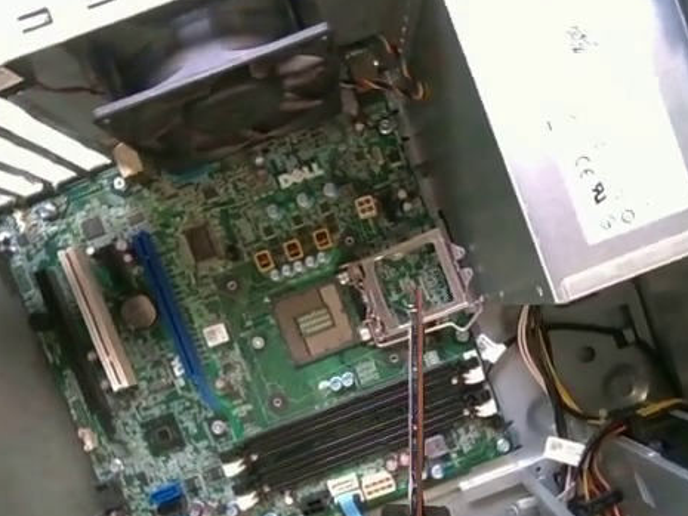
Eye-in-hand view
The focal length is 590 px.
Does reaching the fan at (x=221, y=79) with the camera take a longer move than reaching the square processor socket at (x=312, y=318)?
no
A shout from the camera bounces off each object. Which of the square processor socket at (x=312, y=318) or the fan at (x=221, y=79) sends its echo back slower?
the square processor socket
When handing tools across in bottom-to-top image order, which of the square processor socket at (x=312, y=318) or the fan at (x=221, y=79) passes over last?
the fan
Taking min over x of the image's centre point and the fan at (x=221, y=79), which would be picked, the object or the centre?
the object
